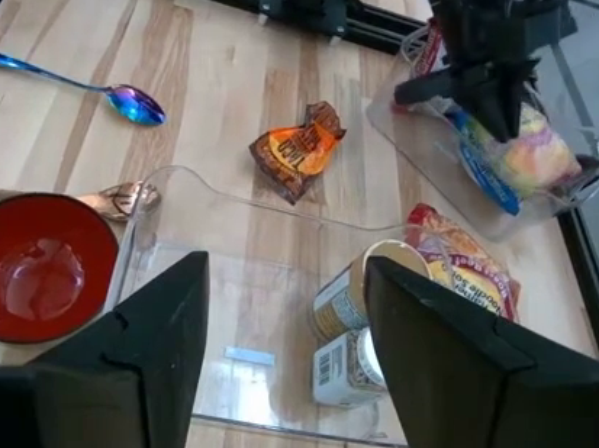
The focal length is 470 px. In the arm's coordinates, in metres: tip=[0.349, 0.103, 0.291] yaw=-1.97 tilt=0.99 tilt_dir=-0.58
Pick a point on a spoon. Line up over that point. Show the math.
Spoon: pixel (134, 103)
Spot straight below the gripper: (153, 440)
Gap right in the image ≈ -0.059 m
Gap up in the image ≈ 0.309 m
Image right, in the arm's axes = (cos(yaw), sin(yaw)) = (cos(-1.97), sin(-1.97)) = (-0.389, -0.921)
Image up, in the arm's axes = (-sin(yaw), cos(yaw)) = (0.921, -0.389)
Move = gap right * image right + gap up * image up = -0.059 * (-0.389, -0.921) + 0.309 * (0.921, -0.389) = (0.308, -0.066) m
Goal = tip + move = (0.349, 0.103) + (0.308, -0.066) = (0.657, 0.037) m
Distance to move = sqrt(0.308^2 + (-0.066)^2) = 0.315 m
Lined up to begin with (within 0.02 m)? 0.315 >= 0.02, so no
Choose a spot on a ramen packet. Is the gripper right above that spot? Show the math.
Ramen packet: pixel (479, 279)
Spot straight below the gripper: (153, 440)
Gap right in the image ≈ 0.295 m
Gap up in the image ≈ 0.145 m
Image right, in the arm's axes = (cos(yaw), sin(yaw)) = (cos(-1.97), sin(-1.97)) = (-0.389, -0.921)
Image up, in the arm's axes = (-sin(yaw), cos(yaw)) = (0.921, -0.389)
Move = gap right * image right + gap up * image up = 0.295 * (-0.389, -0.921) + 0.145 * (0.921, -0.389) = (0.019, -0.328) m
Goal = tip + move = (0.349, 0.103) + (0.019, -0.328) = (0.368, -0.225) m
Distance to move = sqrt(0.019^2 + (-0.328)^2) = 0.329 m
Lined up (within 0.02 m)? 0.329 >= 0.02, so no
